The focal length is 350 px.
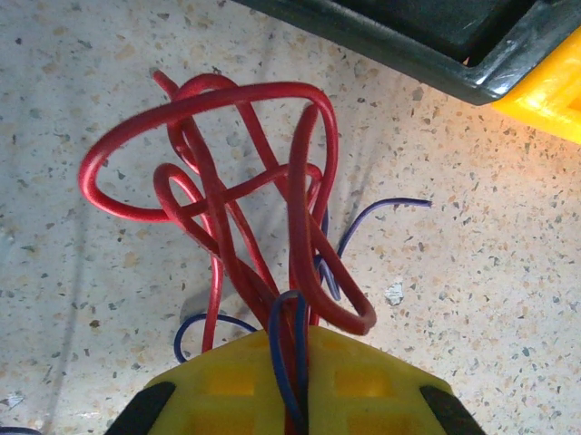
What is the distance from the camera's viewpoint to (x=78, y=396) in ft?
0.327

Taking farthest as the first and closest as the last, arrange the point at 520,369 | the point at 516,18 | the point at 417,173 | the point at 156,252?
the point at 520,369
the point at 417,173
the point at 156,252
the point at 516,18

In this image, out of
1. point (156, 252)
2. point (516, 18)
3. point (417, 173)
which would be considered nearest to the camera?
point (516, 18)

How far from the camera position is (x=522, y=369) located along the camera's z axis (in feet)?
0.491

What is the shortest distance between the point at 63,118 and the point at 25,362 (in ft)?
0.220

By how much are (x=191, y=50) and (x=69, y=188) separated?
0.051 metres

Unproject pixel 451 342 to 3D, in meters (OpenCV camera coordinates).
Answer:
(0.063, 0.049, 0.137)

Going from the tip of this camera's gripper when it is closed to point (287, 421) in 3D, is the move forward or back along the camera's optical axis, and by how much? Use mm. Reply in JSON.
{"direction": "back", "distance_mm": 36}

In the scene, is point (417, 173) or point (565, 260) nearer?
point (417, 173)

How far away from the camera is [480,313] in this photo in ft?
0.460

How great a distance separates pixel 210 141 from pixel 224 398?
70 mm

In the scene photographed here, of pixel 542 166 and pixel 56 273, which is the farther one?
pixel 542 166

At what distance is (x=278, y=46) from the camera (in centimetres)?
10.8

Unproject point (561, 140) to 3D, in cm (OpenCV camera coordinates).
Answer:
(11.2, -3.2, 14.5)

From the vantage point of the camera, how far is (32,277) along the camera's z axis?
9.4 cm

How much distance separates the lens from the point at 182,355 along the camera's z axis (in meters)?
0.107

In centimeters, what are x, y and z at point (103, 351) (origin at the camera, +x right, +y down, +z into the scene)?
(-5.4, 3.9, 10.0)

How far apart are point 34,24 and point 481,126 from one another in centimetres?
14.5

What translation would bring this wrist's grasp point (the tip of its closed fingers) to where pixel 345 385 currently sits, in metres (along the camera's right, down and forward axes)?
(0.010, 0.000, -0.022)

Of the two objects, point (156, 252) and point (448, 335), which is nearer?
point (156, 252)

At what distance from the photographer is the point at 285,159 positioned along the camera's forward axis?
0.111 metres

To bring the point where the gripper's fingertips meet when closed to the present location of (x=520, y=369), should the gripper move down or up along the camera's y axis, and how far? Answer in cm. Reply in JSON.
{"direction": "down", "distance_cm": 3.1}

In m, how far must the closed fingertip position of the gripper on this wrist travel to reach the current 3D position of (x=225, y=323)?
0.028

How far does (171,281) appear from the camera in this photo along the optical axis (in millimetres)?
104

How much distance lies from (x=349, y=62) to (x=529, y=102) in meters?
0.054

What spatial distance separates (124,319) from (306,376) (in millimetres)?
61

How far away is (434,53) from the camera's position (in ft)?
0.279
